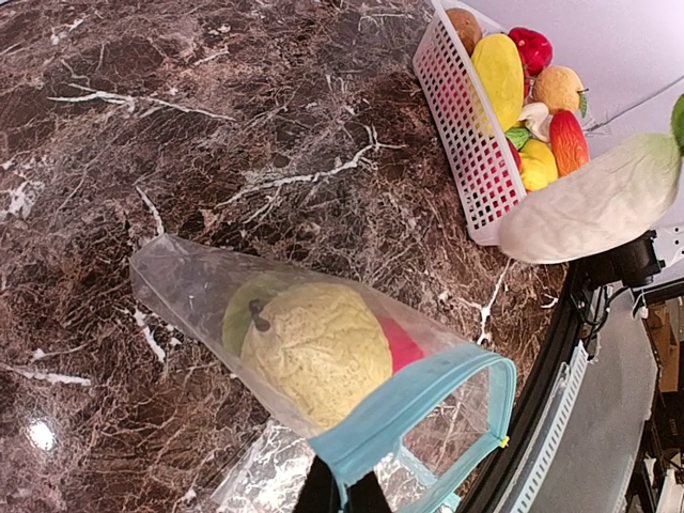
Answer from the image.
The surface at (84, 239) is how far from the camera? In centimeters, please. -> 22 centimeters
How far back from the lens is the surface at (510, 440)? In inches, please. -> 14 inches
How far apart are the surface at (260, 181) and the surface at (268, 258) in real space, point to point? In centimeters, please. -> 7 centimeters
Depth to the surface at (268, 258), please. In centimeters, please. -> 28 centimeters
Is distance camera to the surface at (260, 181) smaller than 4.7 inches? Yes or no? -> no
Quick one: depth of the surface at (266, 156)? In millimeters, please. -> 307 millimeters
